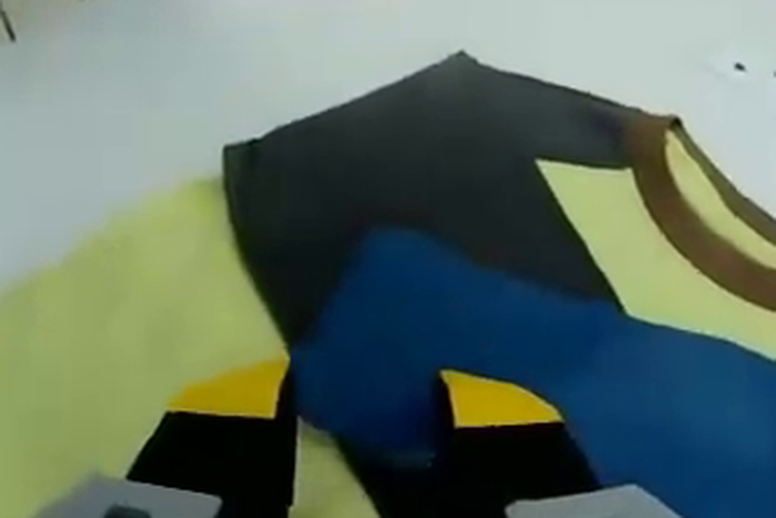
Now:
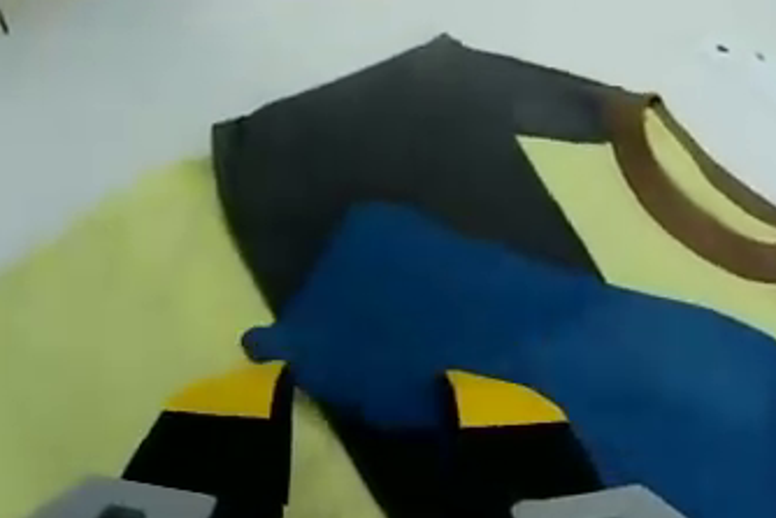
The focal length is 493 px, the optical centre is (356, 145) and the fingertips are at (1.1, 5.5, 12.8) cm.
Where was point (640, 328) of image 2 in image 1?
[659, 362]
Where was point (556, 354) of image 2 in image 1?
[574, 386]
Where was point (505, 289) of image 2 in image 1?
[525, 322]
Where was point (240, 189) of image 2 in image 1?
[252, 214]
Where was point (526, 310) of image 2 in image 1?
[546, 344]
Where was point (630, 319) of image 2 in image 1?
[649, 352]
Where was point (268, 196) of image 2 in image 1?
[281, 218]
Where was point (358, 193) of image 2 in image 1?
[374, 217]
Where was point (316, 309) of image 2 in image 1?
[328, 332]
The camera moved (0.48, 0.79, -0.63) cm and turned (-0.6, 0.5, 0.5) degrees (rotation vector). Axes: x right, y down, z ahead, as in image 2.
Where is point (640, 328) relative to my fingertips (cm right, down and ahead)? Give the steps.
Match in image 1: (659, 362)
Lens distortion: too large to triangulate
Depth ≈ 14.4 cm
Right of the camera ≈ 10.0 cm
Down from the camera ≈ 6.4 cm
Offset = (right, down, depth) - fingertips = (10.0, 6.4, 14.4) - (1.1, 5.5, 12.8) = (8.9, 0.9, 1.6) cm
Between the fingers? no
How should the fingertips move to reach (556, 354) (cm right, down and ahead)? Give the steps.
Match in image 1: (574, 386)
Lens distortion: too large to triangulate
Depth ≈ 14.4 cm
Right of the camera ≈ 6.7 cm
Down from the camera ≈ 7.0 cm
Offset = (right, down, depth) - fingertips = (6.7, 7.0, 14.4) - (1.1, 5.5, 12.8) = (5.6, 1.5, 1.6) cm
Between the fingers? no
